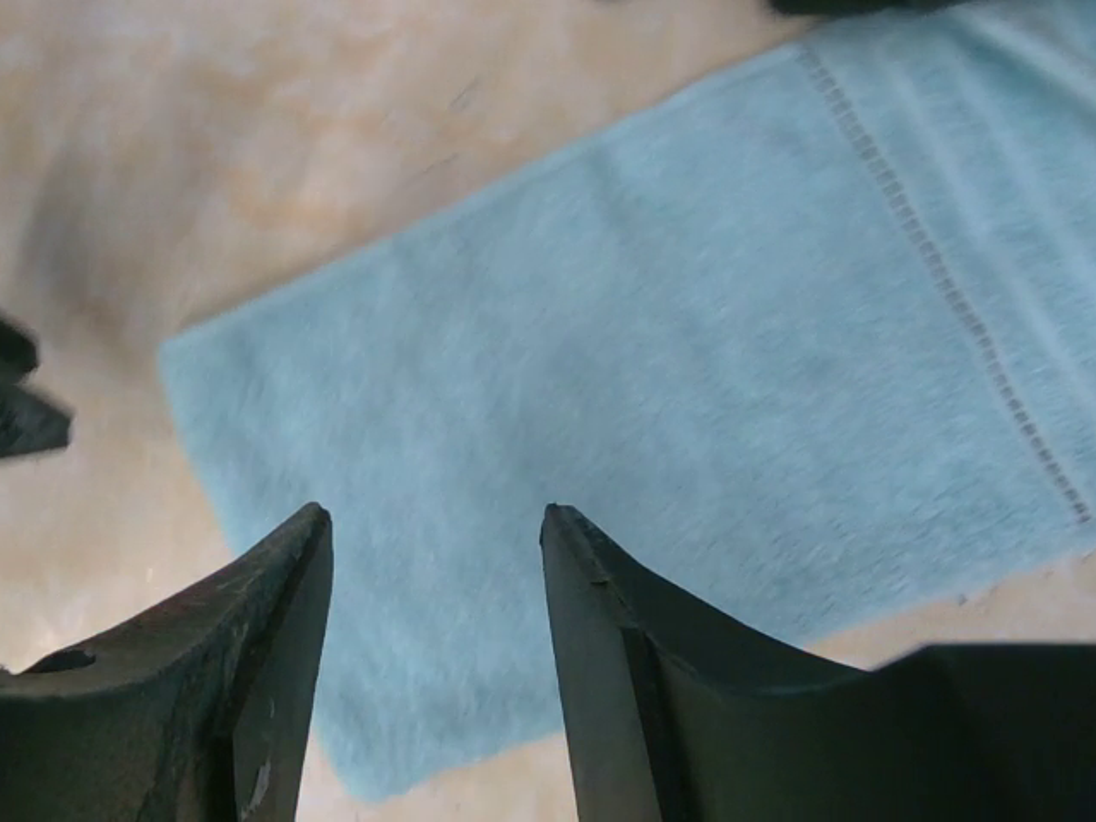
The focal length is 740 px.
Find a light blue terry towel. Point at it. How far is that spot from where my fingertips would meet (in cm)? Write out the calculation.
Where the fingertips would meet: pixel (441, 518), depth ≈ 14.9 cm
Light blue terry towel: pixel (790, 333), depth ≈ 21.7 cm
Ahead = object depth - fingertip depth = 21.7 - 14.9 = 6.8 cm
Right of the fingertips ≈ 10.1 cm
Down from the fingertips ≈ -4.5 cm
Distance = √(ahead² + right² + down²) = √(6.8² + 10.1² + (-4.5)²) = 13.0 cm
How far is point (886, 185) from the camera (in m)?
0.211
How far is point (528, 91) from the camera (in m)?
0.229
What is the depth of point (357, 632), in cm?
25.0
